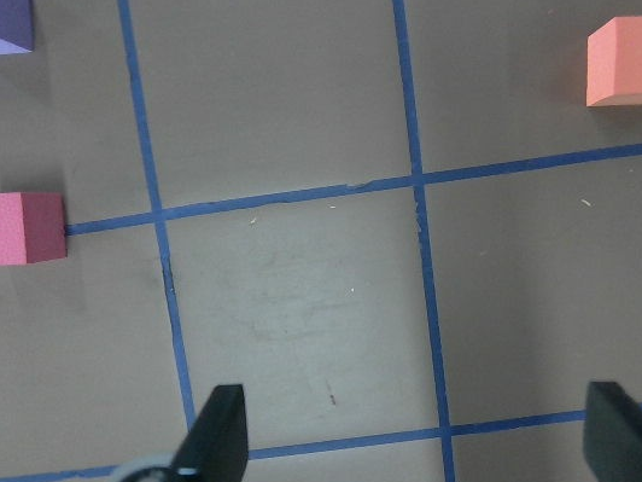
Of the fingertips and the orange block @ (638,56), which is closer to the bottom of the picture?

the fingertips

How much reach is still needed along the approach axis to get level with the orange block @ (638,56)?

about 30.8 cm

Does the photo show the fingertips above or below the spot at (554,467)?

above

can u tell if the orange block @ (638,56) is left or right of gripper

right

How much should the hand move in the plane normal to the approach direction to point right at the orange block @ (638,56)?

right by 18.4 cm / up by 13.2 cm

